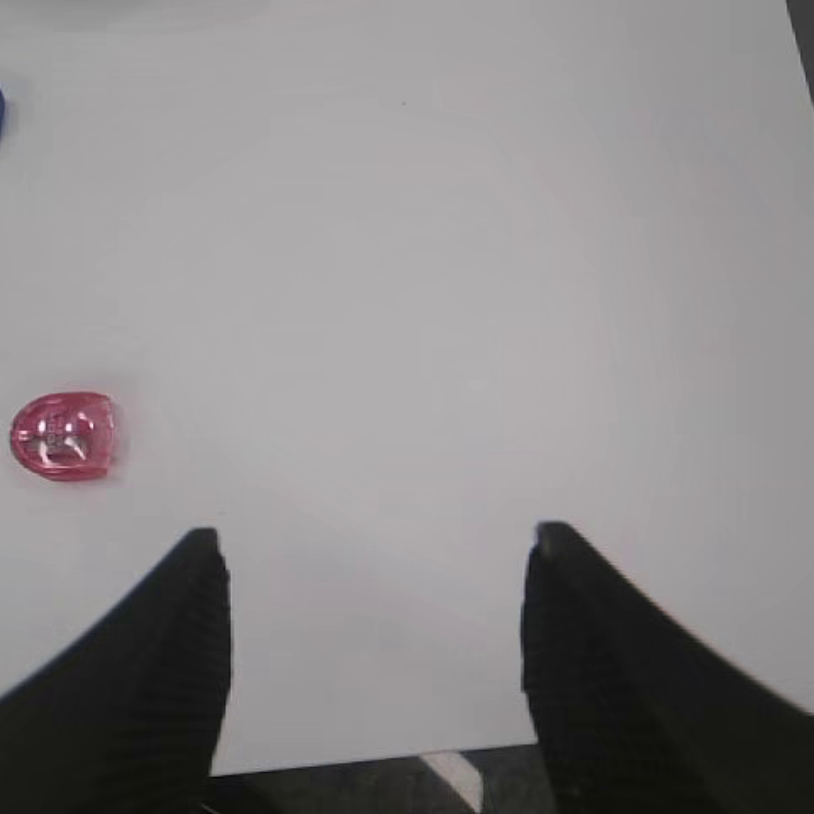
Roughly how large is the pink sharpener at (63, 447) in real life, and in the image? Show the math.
Physical size ≈ 3.8 cm
Endpoints: (63, 392), (63, 480)
Apparent size = 480 − 392 = 88 px
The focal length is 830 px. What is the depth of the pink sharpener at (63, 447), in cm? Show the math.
Depth = focal length × physical size ÷ apparent size = 830 × 3.8 ÷ 88 = 35.8 cm
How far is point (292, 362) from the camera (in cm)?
38.9
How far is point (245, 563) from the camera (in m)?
0.362
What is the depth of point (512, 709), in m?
0.355
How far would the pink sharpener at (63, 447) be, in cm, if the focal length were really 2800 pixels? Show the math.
Depth = focal length × physical size ÷ apparent size = 2800 × 3.8 ÷ 88 = 120.9 cm
